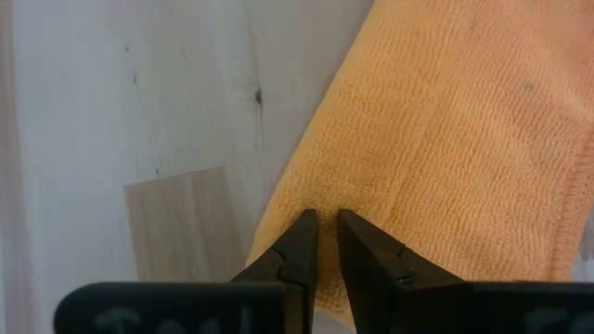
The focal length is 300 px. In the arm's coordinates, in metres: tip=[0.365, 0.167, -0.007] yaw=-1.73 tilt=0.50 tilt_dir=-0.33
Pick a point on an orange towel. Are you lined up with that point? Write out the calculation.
Orange towel: at (446, 147)
Where the gripper would land: (324, 219)
Error right in the picture ≈ 0.049 m
Error up in the picture ≈ 0.027 m
Picture right, in the arm's axes = (cos(yaw), sin(yaw)) = (cos(-1.73), sin(-1.73)) = (-0.159, -0.987)
Picture up, in the arm's axes = (-sin(yaw), cos(yaw)) = (0.987, -0.159)
Move = error right × picture right + error up × picture up = 0.049 × (-0.159, -0.987) + 0.027 × (0.987, -0.159) = (0.019, -0.053) m
New position = tip + move = (0.365, 0.167) + (0.019, -0.053) = (0.384, 0.114) m
Length of the move = √(0.019² + (-0.053)²) = 0.056 m
Lined up (within 0.02 m)? 0.056 ≥ 0.02, so no
